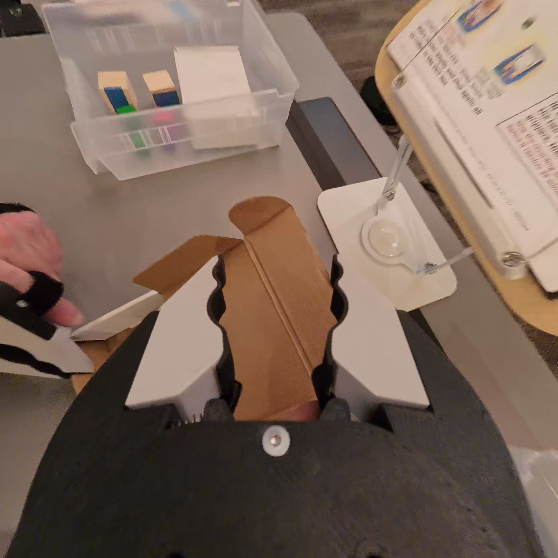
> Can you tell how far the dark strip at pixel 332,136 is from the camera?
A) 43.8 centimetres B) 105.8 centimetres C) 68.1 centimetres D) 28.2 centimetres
A) 43.8 centimetres
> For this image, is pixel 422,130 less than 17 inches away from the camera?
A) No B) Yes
B) Yes
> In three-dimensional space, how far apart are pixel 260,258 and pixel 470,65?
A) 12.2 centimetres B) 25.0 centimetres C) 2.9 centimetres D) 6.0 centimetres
B) 25.0 centimetres
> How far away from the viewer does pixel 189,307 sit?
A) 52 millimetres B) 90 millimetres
B) 90 millimetres
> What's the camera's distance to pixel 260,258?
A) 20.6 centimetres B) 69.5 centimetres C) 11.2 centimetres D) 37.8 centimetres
A) 20.6 centimetres
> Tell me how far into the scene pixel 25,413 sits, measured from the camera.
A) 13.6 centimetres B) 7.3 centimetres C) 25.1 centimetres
C) 25.1 centimetres
